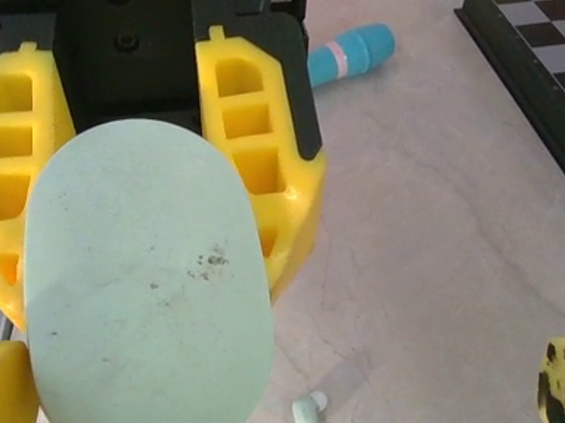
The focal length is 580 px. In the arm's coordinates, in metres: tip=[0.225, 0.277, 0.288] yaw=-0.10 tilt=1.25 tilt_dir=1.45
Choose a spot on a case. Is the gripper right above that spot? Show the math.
Case: at (146, 292)
Spot straight below the gripper: (288, 379)
Gap right in the picture ≈ -0.023 m
Gap up in the picture ≈ 0.010 m
Picture right, in the arm's axes = (cos(yaw), sin(yaw)) = (cos(-0.10), sin(-0.10)) = (0.995, -0.100)
Picture up, in the arm's axes = (-sin(yaw), cos(yaw)) = (0.100, 0.995)
Move = gap right * picture right + gap up * picture up = -0.023 * (0.995, -0.100) + 0.010 * (0.100, 0.995) = (-0.022, 0.012) m
Goal = tip + move = (0.225, 0.277) + (-0.022, 0.012) = (0.203, 0.289) m
Distance to move = sqrt((-0.022)^2 + 0.012^2) = 0.025 m
Lined up (within 0.02 m)? 0.025 >= 0.02, so no
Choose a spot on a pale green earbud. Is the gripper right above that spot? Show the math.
Pale green earbud: at (309, 410)
Spot straight below the gripper: (288, 379)
Gap right in the picture ≈ 0.022 m
Gap up in the picture ≈ 0.099 m, after correcting for the viewing angle (in raw pixels, the point is below the landing spot)
Picture right, in the arm's axes = (cos(yaw), sin(yaw)) = (cos(-0.10), sin(-0.10)) = (0.995, -0.100)
Picture up, in the arm's axes = (-sin(yaw), cos(yaw)) = (0.100, 0.995)
Move = gap right * picture right + gap up * picture up = 0.022 * (0.995, -0.100) + 0.099 * (0.100, 0.995) = (0.032, 0.096) m
Goal = tip + move = (0.225, 0.277) + (0.032, 0.096) = (0.257, 0.373) m
Distance to move = sqrt(0.032^2 + 0.096^2) = 0.101 m
Lined up (within 0.02 m)? 0.101 >= 0.02, so no
